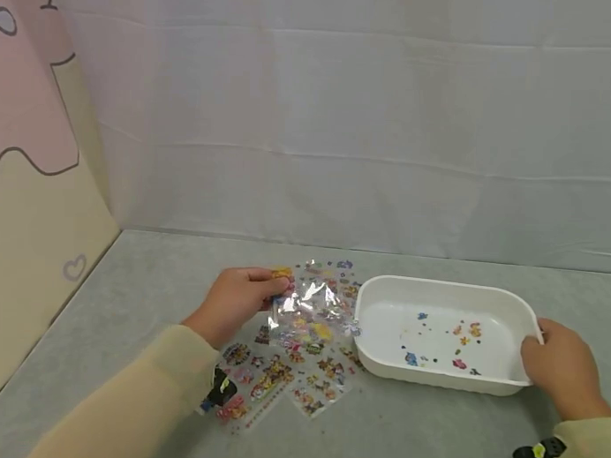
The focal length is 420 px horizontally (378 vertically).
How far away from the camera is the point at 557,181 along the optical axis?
2.002 ft

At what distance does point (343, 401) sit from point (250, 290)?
0.210m

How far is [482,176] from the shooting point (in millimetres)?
615

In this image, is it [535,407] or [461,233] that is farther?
[461,233]

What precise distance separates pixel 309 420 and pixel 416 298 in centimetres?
26.5

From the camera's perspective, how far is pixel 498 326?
2.074 ft

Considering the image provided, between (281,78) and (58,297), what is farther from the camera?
(58,297)

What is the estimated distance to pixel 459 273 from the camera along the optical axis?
711 mm

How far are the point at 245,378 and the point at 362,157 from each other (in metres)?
0.386

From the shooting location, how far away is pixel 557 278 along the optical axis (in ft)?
2.321

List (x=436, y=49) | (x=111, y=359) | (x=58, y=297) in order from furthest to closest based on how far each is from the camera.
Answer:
(x=58, y=297) > (x=111, y=359) > (x=436, y=49)

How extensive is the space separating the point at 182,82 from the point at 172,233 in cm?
34.5

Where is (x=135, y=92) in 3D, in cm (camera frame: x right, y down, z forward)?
(-24.7, -22.1, 60.8)

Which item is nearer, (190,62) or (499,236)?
(190,62)

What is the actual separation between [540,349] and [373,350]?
0.212m

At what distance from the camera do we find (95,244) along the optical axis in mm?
755

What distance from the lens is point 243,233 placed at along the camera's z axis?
77.6 centimetres

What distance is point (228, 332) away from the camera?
19.25 inches

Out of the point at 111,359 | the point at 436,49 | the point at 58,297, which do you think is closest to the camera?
the point at 436,49

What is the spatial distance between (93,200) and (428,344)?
2.030 feet

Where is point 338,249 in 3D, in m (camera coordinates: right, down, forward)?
(0.059, 0.041, 0.759)

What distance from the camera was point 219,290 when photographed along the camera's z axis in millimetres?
507

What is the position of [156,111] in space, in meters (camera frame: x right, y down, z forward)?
(-0.222, -0.193, 0.621)
